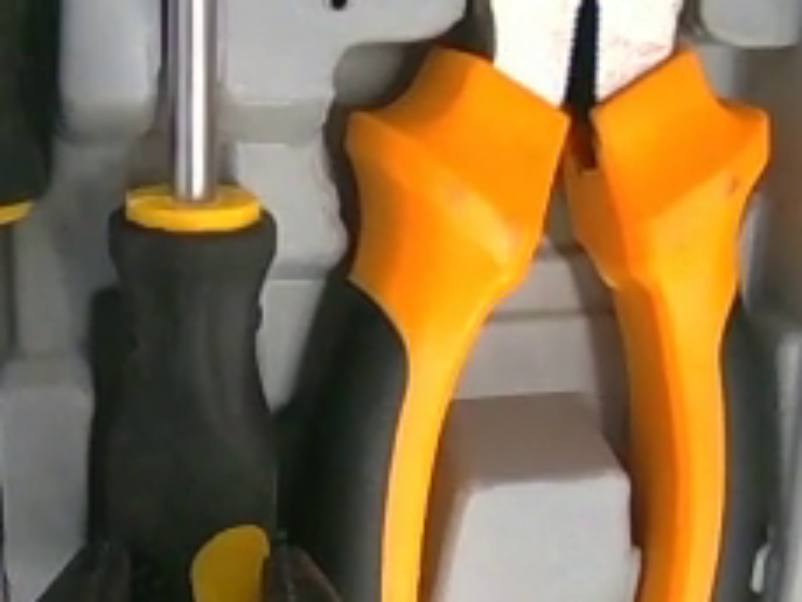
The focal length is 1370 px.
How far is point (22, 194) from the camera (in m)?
0.135
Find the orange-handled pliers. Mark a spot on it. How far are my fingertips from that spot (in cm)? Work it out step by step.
Where the fingertips would meet: pixel (186, 577), depth ≈ 14.9 cm
Orange-handled pliers: pixel (583, 92), depth ≈ 14.6 cm
Ahead = object depth − fingertip depth = 14.6 − 14.9 = -0.3 cm
Right of the fingertips ≈ 4.3 cm
Down from the fingertips ≈ -5.2 cm
Total distance = √(ahead² + right² + down²) = √((-0.3)² + 4.3² + (-5.2)²) = 6.8 cm
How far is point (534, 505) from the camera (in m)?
0.161
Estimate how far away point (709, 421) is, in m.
0.156
